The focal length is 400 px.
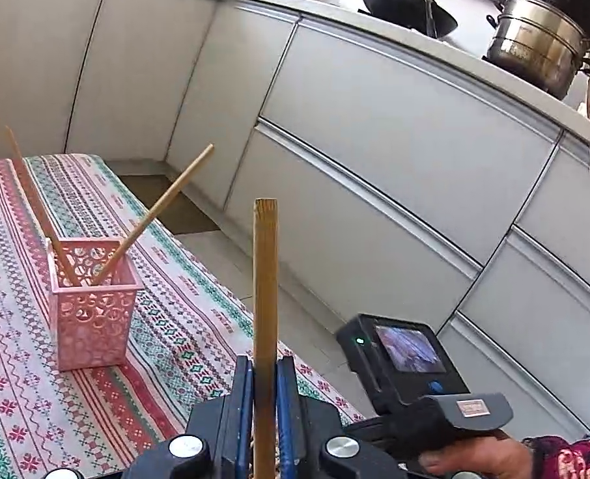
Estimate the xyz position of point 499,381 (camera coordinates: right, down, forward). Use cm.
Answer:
(43.9, 28.9, 73.6)

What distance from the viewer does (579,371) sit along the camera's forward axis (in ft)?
2.035

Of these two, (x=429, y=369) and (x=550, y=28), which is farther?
(x=550, y=28)

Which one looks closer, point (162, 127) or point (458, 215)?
point (458, 215)

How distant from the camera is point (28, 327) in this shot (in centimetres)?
33.0

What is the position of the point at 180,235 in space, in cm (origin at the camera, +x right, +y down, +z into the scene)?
(-34.7, -1.4, 119.2)

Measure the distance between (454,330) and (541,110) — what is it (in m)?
0.487

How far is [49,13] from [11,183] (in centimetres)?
65.9

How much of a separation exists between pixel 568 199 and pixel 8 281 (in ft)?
2.902

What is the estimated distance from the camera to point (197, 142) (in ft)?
4.257

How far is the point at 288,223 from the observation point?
1.082 metres

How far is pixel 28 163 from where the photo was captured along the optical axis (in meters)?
0.568

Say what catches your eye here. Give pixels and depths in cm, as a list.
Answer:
- single bamboo chopstick [265,301]: 10.9 cm
- steel pot [538,41]: 78.4 cm
- pink perforated holder [92,304]: 28.7 cm
- black wok [404,5]: 97.1 cm

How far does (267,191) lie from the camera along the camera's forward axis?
43.97 inches

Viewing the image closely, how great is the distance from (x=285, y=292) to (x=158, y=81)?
80.7cm

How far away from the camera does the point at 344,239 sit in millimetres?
972

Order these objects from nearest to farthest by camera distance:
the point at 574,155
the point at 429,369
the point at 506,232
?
the point at 429,369, the point at 574,155, the point at 506,232

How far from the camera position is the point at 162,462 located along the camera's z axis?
0.069m
